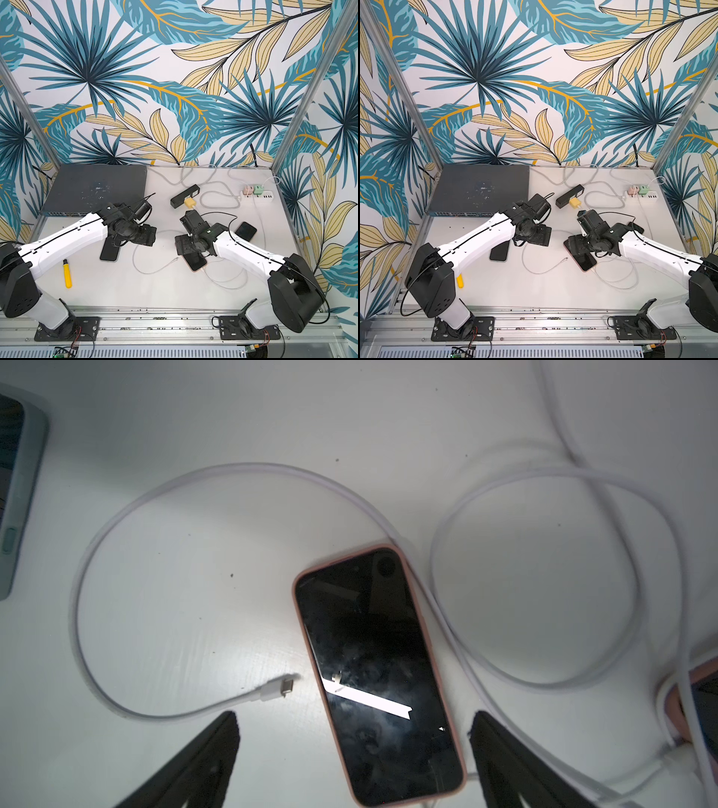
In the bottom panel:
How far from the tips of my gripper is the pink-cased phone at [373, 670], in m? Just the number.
0.065
